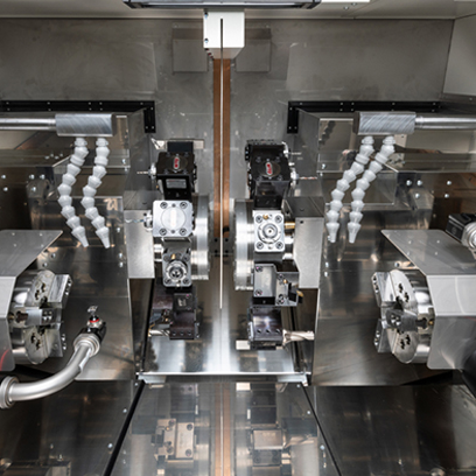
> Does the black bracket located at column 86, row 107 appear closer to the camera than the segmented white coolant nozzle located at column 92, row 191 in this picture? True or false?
false
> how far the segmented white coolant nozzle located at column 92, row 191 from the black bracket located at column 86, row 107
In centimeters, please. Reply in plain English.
From the segmented white coolant nozzle located at column 92, row 191 to the black bracket located at column 86, row 107 it is 46.3 centimeters.
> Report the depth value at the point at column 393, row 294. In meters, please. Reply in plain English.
The point at column 393, row 294 has a depth from the camera of 1.024 meters.
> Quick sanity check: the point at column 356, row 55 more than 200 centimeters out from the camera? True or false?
false
